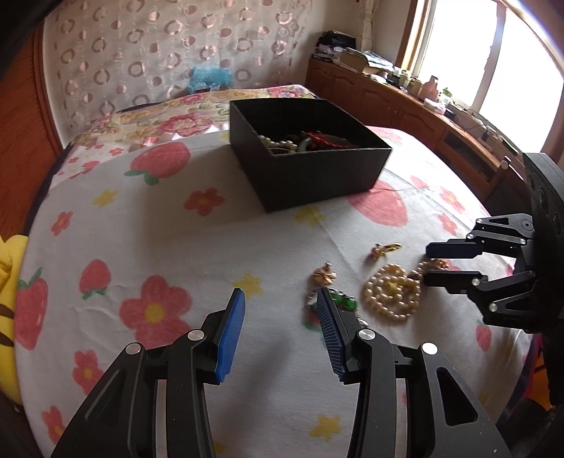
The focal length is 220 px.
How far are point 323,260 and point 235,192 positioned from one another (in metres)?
0.097

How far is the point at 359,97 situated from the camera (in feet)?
4.353

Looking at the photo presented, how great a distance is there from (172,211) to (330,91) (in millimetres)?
1967

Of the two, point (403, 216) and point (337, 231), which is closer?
point (337, 231)

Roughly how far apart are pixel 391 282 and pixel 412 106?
140.7cm

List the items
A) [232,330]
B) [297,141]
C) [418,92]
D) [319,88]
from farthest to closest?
1. [319,88]
2. [418,92]
3. [297,141]
4. [232,330]

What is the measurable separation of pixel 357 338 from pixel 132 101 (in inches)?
83.12

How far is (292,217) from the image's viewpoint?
17.9 cm

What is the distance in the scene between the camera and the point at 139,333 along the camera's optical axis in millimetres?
107

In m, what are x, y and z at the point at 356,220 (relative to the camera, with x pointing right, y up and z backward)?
(0.068, 0.017, -0.188)

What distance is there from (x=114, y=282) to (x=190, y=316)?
0.222 ft

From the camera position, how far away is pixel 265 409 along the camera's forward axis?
0.309 ft

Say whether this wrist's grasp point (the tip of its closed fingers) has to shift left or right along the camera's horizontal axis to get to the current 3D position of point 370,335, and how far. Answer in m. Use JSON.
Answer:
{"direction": "right", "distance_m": 0.035}

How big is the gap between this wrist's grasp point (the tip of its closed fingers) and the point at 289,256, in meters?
0.035

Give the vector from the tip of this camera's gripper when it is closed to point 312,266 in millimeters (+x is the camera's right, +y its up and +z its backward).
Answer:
(23, 15, -24)

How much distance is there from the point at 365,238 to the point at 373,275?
0.036m

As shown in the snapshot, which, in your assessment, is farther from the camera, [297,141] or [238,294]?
[297,141]

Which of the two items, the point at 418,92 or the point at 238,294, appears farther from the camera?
the point at 418,92

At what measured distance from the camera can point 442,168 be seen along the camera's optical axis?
1.023 feet

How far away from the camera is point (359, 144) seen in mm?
210

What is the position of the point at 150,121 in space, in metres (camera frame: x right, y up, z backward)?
(-0.661, 0.595, -0.824)

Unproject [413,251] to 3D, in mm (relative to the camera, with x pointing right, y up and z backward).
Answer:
(124, -11, -177)

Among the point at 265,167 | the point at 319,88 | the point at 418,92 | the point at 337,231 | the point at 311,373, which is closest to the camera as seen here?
the point at 311,373

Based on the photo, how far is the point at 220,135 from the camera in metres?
0.250

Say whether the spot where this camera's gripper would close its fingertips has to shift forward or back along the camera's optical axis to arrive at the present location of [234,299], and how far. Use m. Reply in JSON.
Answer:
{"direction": "back", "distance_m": 0.024}

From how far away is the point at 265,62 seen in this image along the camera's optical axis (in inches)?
57.60

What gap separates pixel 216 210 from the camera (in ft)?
0.570
